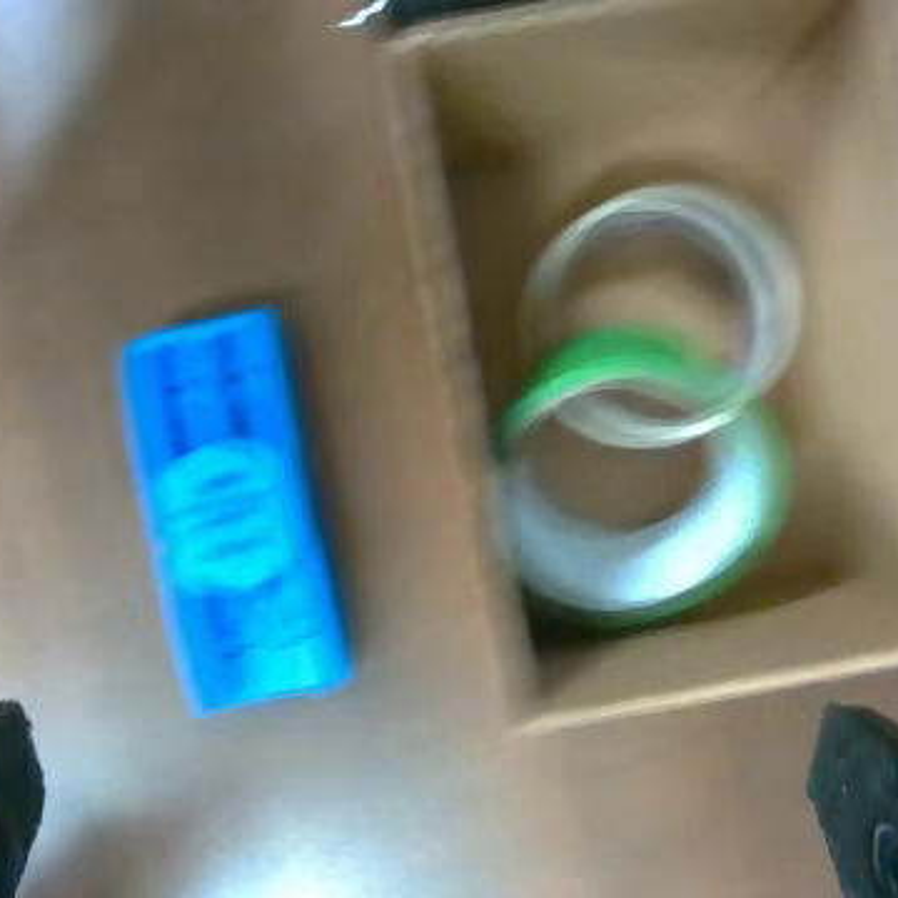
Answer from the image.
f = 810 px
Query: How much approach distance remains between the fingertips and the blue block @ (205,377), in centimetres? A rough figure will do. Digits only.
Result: 21
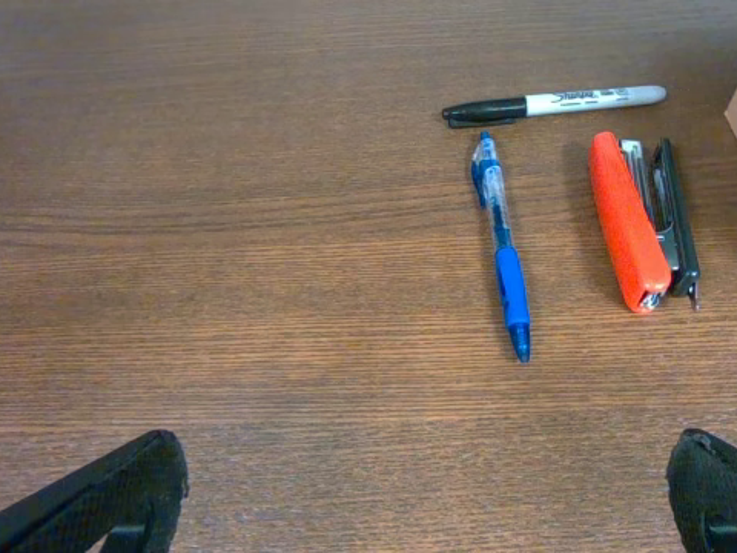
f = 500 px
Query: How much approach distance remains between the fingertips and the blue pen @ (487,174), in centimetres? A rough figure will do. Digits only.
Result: 20
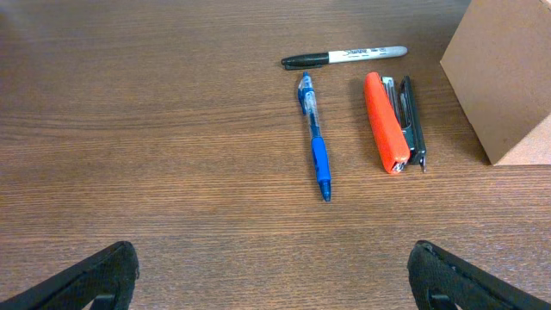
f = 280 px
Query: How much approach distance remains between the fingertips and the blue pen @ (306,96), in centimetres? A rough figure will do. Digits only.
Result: 20
